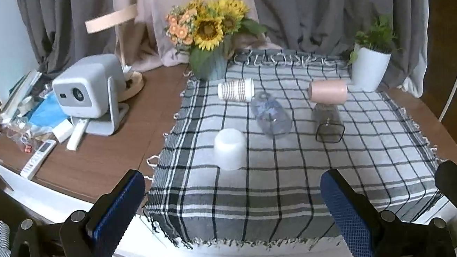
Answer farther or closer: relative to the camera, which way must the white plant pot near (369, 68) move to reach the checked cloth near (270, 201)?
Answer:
Closer
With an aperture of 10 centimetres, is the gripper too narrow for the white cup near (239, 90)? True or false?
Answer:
False
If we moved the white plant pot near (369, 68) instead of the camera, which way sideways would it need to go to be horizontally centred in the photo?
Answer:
Left
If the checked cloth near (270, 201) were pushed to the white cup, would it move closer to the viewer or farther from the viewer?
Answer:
Farther
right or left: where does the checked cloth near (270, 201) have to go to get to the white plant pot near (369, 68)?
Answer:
Right
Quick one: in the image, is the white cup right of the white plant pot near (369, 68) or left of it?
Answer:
Left
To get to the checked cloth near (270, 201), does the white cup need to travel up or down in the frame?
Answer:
Down
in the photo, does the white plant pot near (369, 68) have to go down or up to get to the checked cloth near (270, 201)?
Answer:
Down
